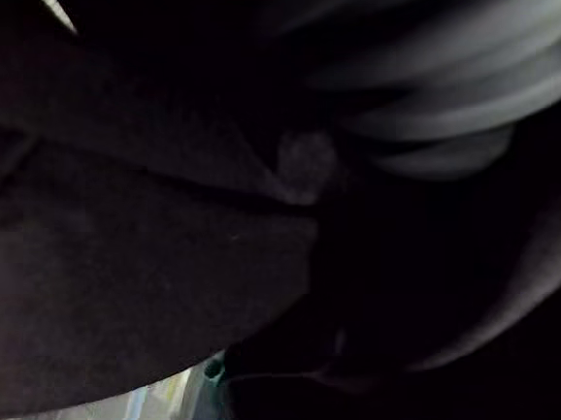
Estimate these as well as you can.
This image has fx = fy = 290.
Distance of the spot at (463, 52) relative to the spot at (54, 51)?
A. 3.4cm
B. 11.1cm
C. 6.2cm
B
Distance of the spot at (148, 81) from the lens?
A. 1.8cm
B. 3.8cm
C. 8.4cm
C
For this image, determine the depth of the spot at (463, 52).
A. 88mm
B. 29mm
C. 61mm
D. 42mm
C
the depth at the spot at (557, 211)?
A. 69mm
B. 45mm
A
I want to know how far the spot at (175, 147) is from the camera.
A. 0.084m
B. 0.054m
A
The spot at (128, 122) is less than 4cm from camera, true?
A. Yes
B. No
B
